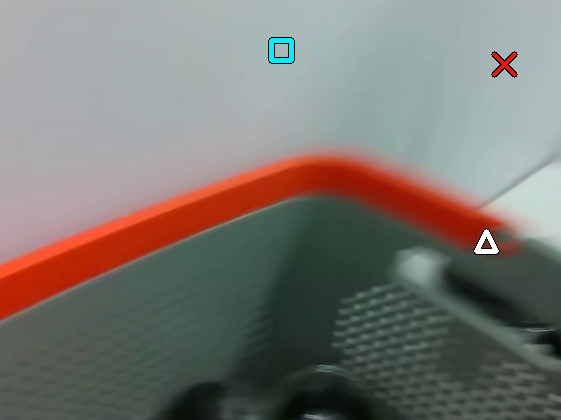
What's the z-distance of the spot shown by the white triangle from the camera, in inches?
13.2
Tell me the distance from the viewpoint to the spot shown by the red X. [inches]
22.4
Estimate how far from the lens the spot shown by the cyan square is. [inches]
13.8
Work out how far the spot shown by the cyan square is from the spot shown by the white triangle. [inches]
6.1
